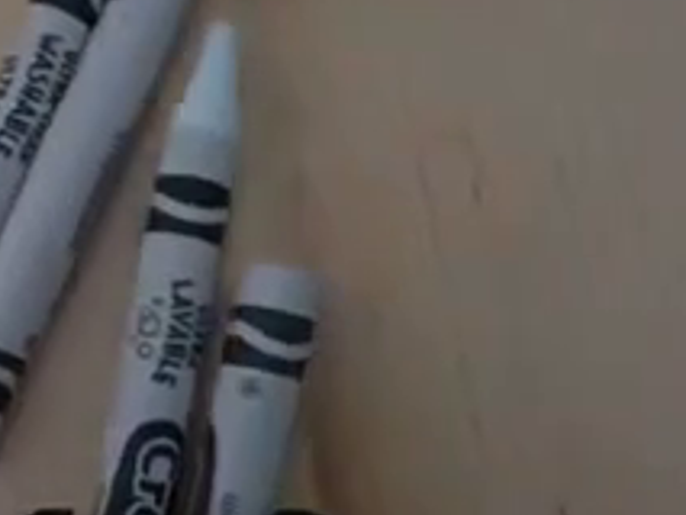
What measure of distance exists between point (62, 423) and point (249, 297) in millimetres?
25

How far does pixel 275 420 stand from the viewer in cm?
10.8

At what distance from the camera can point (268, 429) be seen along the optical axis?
0.353 ft

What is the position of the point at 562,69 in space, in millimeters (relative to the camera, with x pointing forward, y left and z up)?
(123, -22, 20)

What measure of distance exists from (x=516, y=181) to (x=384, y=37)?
22mm

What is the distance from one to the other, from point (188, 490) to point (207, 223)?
0.028 meters

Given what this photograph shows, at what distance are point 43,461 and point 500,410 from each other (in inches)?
1.92

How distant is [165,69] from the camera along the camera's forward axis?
12.0 centimetres

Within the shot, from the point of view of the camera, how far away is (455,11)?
4.88 inches

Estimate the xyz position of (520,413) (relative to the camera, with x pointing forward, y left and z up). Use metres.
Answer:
(0.114, -0.018, -0.016)

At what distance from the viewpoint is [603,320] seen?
117 millimetres

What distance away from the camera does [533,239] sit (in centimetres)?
11.8

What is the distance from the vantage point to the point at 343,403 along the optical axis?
0.113 meters

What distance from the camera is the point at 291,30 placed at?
4.83 inches

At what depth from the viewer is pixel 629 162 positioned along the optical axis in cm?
12.1

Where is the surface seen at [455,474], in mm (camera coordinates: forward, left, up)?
(112, -11, -23)

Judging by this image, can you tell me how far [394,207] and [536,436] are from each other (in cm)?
2.8
